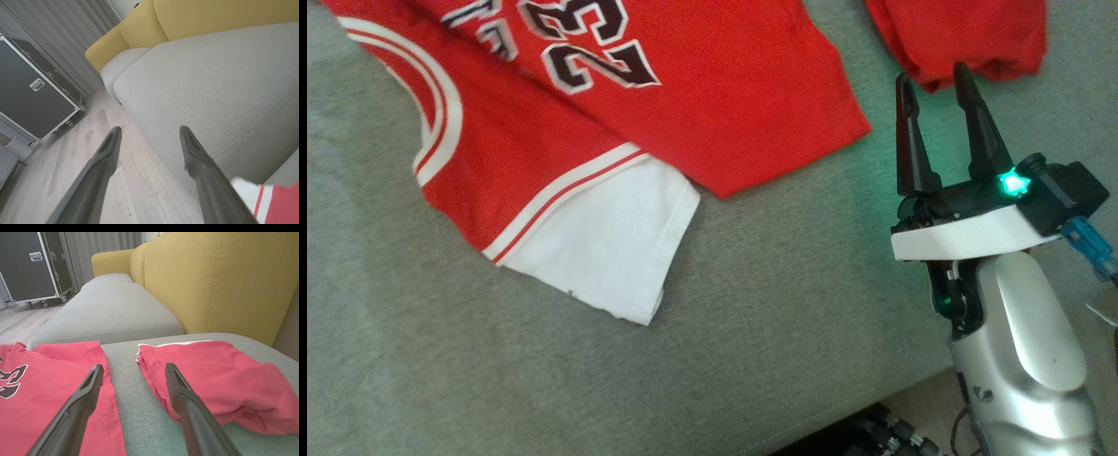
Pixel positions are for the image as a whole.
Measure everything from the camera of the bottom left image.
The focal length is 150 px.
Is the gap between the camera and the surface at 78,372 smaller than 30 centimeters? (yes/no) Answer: yes
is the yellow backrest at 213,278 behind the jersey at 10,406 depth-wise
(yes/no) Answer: yes
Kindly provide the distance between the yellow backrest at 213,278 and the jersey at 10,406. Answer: approx 52.0 centimeters
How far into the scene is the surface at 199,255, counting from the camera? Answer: Looks like 48.1 centimeters.
